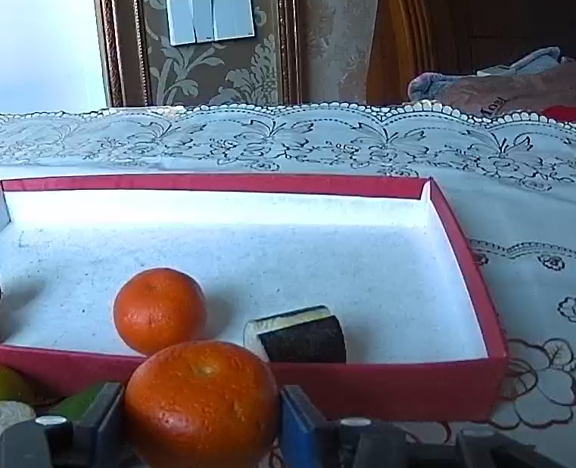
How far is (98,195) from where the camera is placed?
15.09 inches

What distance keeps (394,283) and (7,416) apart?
0.698 ft

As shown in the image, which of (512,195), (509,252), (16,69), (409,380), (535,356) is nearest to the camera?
(409,380)

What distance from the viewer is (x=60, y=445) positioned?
91 millimetres

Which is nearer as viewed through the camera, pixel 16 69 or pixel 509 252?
pixel 509 252

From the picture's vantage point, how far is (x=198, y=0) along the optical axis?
95.4 cm

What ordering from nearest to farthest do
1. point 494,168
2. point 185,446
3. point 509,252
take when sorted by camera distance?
point 185,446
point 509,252
point 494,168

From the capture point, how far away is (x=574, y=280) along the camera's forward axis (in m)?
0.315

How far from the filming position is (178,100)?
3.298 ft

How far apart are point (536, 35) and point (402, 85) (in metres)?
0.632

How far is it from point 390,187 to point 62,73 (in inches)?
29.07

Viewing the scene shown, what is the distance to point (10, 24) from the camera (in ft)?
2.701

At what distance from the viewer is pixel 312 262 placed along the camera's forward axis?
335 millimetres

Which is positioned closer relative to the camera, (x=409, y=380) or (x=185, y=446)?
(x=185, y=446)

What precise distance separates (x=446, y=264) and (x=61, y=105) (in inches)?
31.84

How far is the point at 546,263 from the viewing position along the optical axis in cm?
33.4

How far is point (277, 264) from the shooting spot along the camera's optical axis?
0.333 m

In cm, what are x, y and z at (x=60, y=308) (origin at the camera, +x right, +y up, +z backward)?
(-12.5, -4.1, -29.2)

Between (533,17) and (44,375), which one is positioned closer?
(44,375)

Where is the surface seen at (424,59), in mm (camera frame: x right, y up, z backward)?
(316, 393, -1214)

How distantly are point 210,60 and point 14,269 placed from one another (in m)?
0.767

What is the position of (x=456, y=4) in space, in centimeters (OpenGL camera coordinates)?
(42.6, 55.7, -126.4)

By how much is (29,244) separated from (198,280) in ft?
0.437
